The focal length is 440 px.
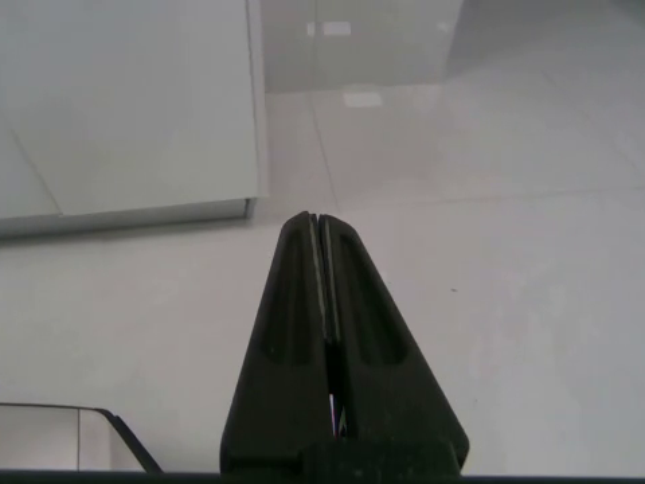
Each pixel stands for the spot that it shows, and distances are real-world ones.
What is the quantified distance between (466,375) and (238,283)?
1.474ft

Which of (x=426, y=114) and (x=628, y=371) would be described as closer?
(x=628, y=371)

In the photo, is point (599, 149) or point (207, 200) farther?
point (599, 149)

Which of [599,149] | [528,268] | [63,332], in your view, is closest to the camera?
[63,332]

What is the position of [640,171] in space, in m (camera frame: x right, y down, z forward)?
(0.781, -0.174, 1.146)

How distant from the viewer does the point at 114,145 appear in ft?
2.389

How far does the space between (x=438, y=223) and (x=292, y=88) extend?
0.633 m

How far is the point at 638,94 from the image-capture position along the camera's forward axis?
1351 millimetres

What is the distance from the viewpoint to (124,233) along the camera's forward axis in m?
0.916

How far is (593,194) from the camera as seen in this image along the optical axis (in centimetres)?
107.9

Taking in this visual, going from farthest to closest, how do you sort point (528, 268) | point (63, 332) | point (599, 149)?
point (599, 149) > point (528, 268) > point (63, 332)

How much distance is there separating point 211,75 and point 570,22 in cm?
151.1

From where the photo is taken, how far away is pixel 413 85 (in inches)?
54.04

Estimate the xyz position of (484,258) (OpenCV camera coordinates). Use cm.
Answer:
(33.4, 3.6, 94.4)

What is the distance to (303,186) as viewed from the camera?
1041mm

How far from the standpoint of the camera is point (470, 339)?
2.710 ft

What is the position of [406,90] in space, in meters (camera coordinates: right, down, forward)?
(0.242, -0.440, 1.303)

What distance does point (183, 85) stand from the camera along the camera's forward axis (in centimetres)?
66.6

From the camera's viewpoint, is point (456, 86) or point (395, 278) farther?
point (456, 86)

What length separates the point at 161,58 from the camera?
2.062 ft

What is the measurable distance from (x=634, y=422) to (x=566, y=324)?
0.183m

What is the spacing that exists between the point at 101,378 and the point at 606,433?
0.831 meters

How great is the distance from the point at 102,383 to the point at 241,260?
341 millimetres
